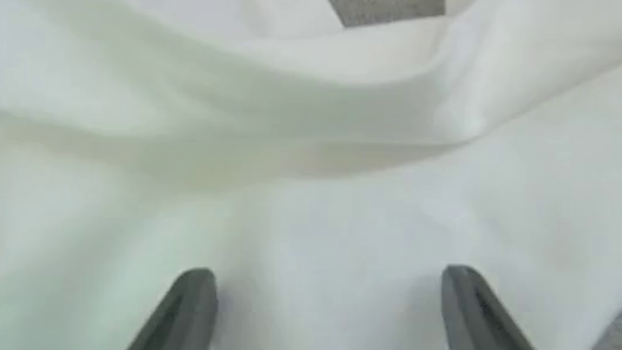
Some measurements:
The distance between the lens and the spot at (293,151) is 12.9cm.
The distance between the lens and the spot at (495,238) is 12.0cm.
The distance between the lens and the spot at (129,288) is 12.2cm.
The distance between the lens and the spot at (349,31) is 13.8cm.
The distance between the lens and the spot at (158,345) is 8.9cm.
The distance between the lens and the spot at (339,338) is 11.3cm.
